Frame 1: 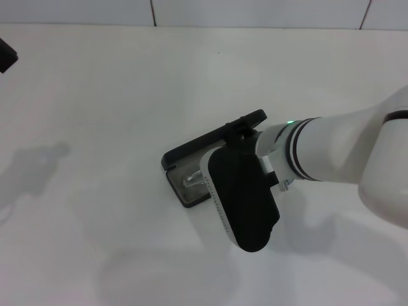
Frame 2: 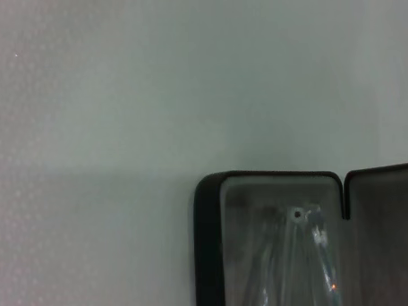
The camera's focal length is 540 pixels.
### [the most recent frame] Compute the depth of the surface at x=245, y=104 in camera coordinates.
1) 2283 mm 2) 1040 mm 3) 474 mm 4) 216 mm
4

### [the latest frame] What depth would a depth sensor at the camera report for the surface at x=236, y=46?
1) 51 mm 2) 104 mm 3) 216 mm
3

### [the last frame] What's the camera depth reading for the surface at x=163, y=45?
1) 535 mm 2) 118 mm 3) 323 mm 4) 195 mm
4

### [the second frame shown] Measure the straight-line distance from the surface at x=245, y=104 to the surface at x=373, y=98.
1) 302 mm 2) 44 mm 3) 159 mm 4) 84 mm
4

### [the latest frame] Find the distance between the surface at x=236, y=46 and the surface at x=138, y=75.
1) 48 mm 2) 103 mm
1

